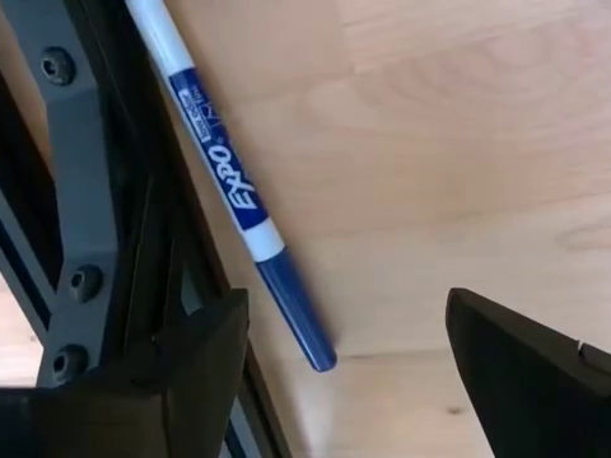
From where the picture was taken, the blue marker seen at column 229, row 178 is about thirteen centimetres away.
The vector from the spot at column 101, row 224 to the blue marker seen at column 229, row 178 has a length of four centimetres.
The camera depth at the spot at column 32, row 54 is ten centimetres.
Along the camera's viewing axis, the black frame rail seen at column 77, row 191 is eleven centimetres out.
Looking at the spot at column 101, row 224 and the spot at column 392, row 318, the one further back is the spot at column 392, row 318.
From the lens, the spot at column 116, row 229 is about eleven centimetres away.
The camera sees the spot at column 120, row 280 at a depth of ten centimetres.
In camera coordinates, the spot at column 541, row 183 has a depth of eleven centimetres.
